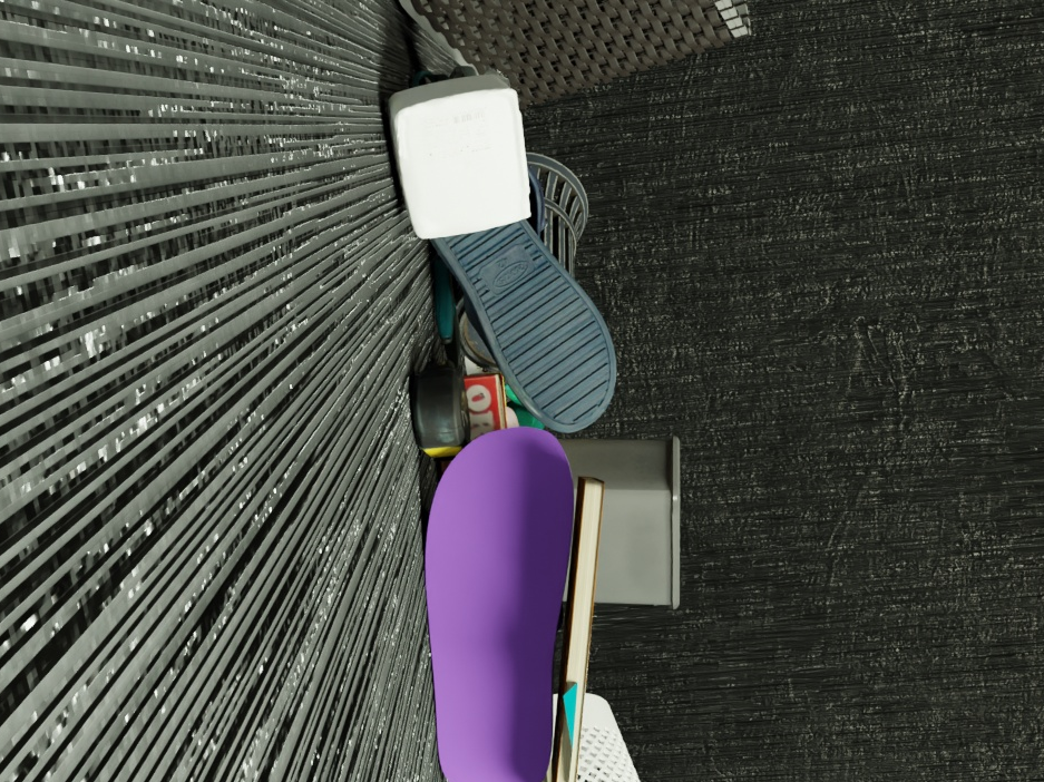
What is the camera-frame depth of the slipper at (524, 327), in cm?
92.0
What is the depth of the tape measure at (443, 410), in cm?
78.3
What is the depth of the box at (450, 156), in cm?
81.4
